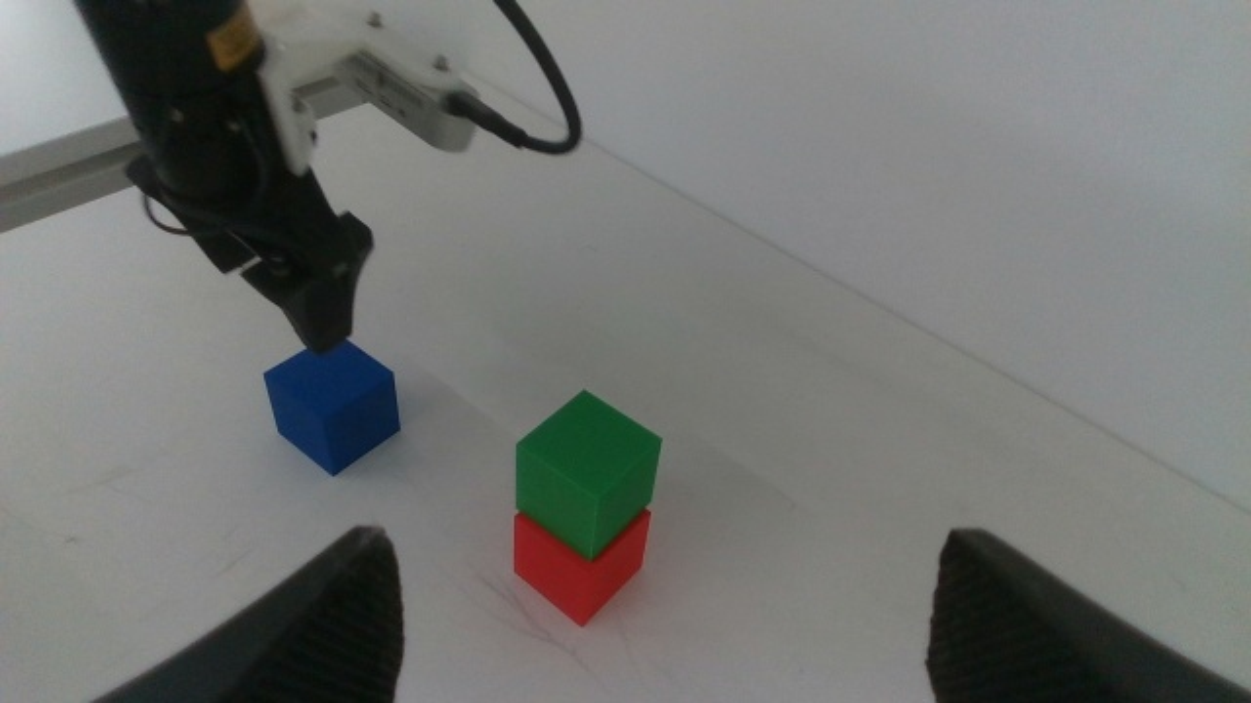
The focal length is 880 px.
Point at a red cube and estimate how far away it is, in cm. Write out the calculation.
Pixel: (579, 559)
Endpoints: (515, 571), (640, 567)
Size in pixels = √((640 − 515)² + (571 − 567)²) = 125 px
Physical size ≈ 6.8 cm
Distance from the camera = focal length × physical size / size in pixels = 880 × 6.8 / 125 = 47.9 cm
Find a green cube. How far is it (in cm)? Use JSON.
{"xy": [587, 469], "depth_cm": 40.5}
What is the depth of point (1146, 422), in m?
0.589
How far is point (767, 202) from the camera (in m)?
0.708
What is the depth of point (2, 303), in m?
0.592
